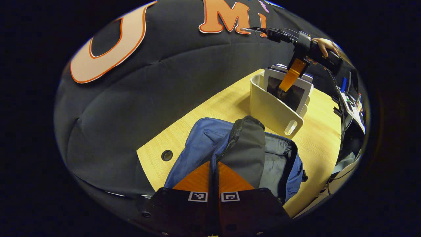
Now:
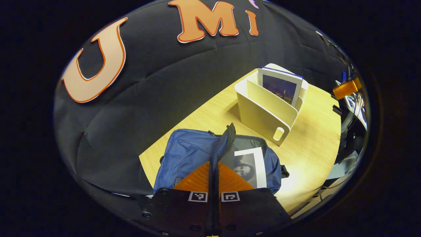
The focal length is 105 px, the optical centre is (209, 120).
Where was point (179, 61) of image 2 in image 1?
[195, 49]
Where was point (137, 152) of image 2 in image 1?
[135, 146]
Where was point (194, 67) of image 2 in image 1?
[208, 58]
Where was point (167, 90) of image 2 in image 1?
[178, 78]
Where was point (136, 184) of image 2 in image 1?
[133, 183]
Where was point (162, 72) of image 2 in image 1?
[177, 58]
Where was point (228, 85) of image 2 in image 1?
[235, 81]
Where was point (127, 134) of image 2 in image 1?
[126, 124]
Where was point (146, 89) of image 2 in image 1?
[157, 74]
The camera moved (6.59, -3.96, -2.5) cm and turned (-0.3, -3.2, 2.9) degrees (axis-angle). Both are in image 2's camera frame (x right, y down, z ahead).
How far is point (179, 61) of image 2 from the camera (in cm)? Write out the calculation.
Match in image 1: (195, 49)
Lens distortion: too large to triangulate
Depth by eye ≈ 33.4 cm
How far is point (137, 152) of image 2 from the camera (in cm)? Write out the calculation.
Match in image 1: (135, 146)
Lens distortion: too large to triangulate
Depth by eye ≈ 47.0 cm
